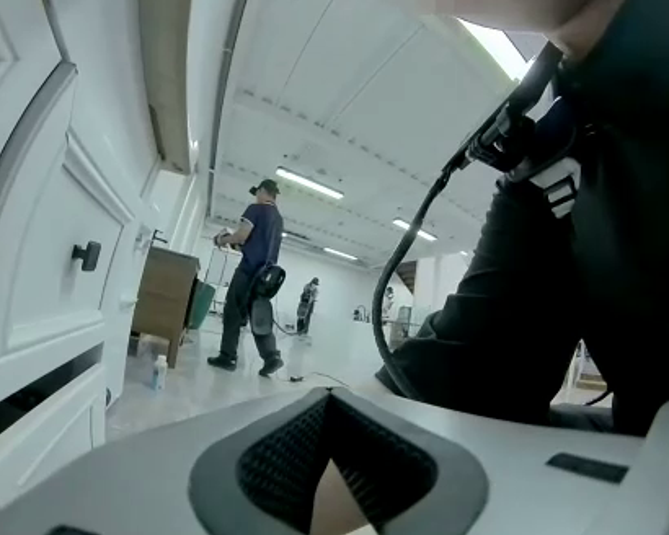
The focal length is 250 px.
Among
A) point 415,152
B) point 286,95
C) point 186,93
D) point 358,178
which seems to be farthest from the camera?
point 358,178

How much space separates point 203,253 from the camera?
4.883 metres

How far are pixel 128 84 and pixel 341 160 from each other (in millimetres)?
3685

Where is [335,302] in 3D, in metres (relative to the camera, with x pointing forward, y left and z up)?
(5.174, -0.019, -0.744)

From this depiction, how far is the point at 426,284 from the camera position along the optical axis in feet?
17.584

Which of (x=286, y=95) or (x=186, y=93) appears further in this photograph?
(x=286, y=95)

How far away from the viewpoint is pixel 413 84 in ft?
6.924

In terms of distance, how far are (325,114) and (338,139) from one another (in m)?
0.398

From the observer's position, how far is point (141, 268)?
2.864ft

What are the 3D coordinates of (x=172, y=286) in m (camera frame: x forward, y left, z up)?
(1.368, 1.012, -0.115)

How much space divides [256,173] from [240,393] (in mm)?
3909

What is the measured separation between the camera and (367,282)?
5503 mm

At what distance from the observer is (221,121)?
272.0 cm

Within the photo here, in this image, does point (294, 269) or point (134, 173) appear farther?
point (294, 269)

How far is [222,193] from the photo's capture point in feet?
15.634

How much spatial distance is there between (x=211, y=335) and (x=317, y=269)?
8.675ft

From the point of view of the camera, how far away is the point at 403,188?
12.853 ft

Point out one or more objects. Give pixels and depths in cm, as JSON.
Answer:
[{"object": "person", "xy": [247, 278], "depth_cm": 181.0}]
